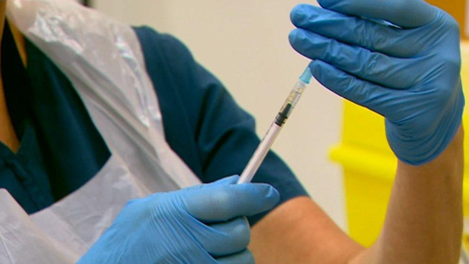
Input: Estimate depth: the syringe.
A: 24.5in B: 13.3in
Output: A
